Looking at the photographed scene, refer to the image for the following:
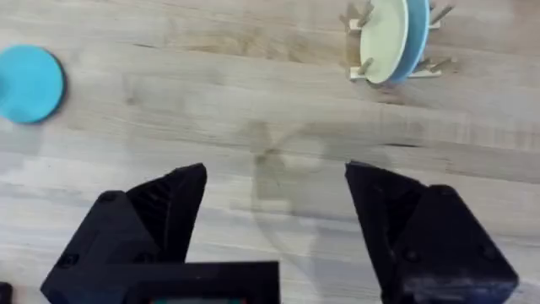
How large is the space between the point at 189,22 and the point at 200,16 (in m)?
0.02

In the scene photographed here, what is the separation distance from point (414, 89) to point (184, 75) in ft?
1.11

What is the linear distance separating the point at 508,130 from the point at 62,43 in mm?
668

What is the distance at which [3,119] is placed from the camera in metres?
0.46

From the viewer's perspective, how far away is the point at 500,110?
0.45m

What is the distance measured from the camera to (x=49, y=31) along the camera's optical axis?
461mm

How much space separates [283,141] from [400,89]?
186mm

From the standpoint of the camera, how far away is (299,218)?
455 millimetres

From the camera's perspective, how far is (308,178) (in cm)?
45.4

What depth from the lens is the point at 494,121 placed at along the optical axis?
0.45m

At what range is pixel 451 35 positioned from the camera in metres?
0.45

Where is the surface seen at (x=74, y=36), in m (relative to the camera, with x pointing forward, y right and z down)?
(0.461, -0.298, -0.166)

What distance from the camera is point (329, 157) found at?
45.3 centimetres

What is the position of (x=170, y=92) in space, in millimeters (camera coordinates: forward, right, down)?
(458, -153, -82)

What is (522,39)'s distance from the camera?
445mm

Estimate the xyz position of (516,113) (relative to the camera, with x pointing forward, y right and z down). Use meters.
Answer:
(0.446, 0.352, -0.049)

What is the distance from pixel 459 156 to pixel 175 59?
44.0cm

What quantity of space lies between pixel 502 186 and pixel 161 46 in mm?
539
